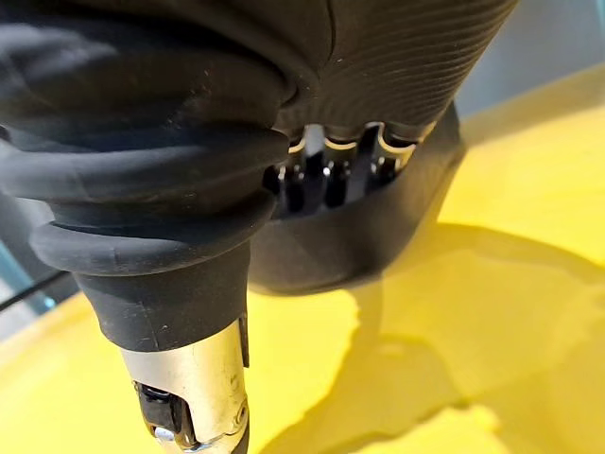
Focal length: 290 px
The spot at (481, 255) appears at a camera distance of 13 cm.
For the spot at (587, 398) versus the spot at (333, 414), closer to the camera is the spot at (587, 398).
The camera is separated from the spot at (161, 169) by 5 cm.
From the viewpoint of this photo, the spot at (270, 99) is 6 cm away.
